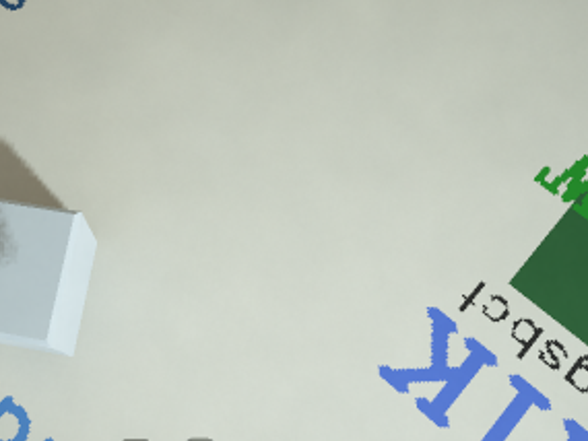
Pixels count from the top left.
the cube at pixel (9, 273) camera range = 13.8 centimetres
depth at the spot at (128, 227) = 18.1 centimetres
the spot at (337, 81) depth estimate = 20.7 centimetres
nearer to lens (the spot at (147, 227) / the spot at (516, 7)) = the spot at (147, 227)
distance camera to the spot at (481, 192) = 20.4 centimetres
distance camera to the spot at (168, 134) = 19.2 centimetres
